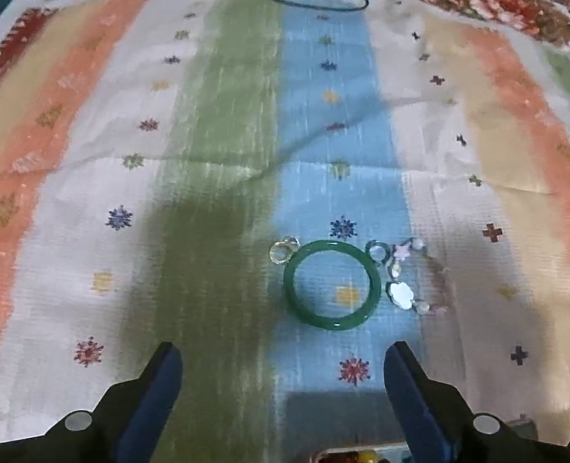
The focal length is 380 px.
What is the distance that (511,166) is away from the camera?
36.4 centimetres

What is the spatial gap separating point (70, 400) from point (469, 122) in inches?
18.63

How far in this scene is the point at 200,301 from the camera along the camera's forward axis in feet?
0.862

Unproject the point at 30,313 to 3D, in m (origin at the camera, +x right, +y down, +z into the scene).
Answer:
(-0.197, 0.061, 0.240)

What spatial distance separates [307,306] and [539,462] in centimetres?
21.4

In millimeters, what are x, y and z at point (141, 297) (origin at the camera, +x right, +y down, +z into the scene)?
(-105, 47, 259)

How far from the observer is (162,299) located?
26.0 cm

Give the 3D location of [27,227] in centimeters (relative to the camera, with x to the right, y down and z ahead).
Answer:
(-22.8, -0.7, 27.9)

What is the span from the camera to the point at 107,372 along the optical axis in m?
0.224

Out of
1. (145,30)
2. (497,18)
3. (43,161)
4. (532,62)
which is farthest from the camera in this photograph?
(497,18)

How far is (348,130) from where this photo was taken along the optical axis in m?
0.361

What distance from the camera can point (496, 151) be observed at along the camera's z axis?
374 mm

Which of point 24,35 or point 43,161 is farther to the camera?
point 24,35

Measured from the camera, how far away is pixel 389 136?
363 millimetres

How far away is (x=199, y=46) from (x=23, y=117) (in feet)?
0.772

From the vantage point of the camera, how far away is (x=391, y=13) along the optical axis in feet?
1.712

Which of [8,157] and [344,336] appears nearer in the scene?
[344,336]

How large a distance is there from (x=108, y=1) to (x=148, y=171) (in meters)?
0.425

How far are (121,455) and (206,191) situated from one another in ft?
0.871

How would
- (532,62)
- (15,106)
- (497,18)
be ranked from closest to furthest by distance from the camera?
1. (15,106)
2. (532,62)
3. (497,18)

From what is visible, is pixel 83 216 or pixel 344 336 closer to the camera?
pixel 344 336

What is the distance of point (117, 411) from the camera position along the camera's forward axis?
0.254 feet

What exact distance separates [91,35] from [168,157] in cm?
30.6
